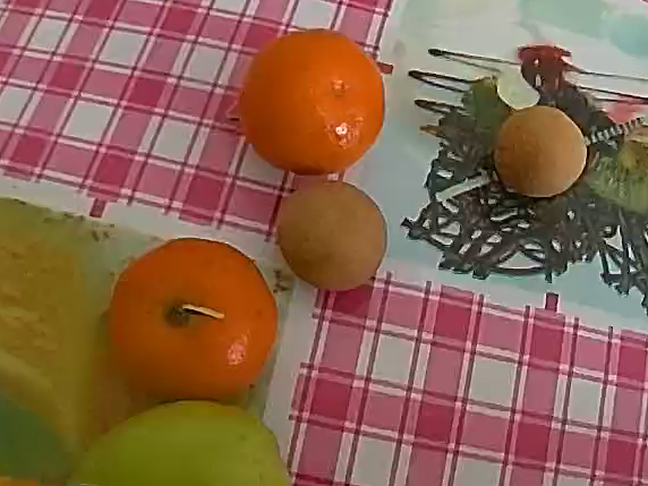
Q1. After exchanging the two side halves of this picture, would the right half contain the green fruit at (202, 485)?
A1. Yes

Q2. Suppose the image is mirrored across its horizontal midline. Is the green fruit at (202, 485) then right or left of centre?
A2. Left

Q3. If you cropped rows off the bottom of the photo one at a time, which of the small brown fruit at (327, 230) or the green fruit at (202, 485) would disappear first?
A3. The green fruit

